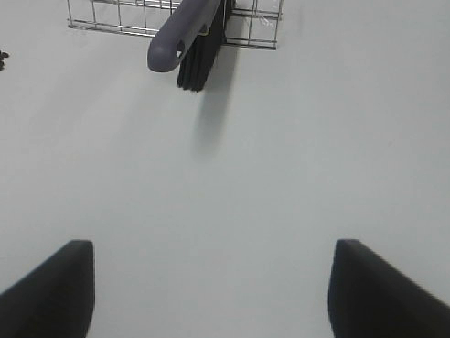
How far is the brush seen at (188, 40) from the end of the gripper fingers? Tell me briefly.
The separation between the fingertips and the brush seen at (188, 40) measures 341 millimetres.
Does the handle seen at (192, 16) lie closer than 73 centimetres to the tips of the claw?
yes
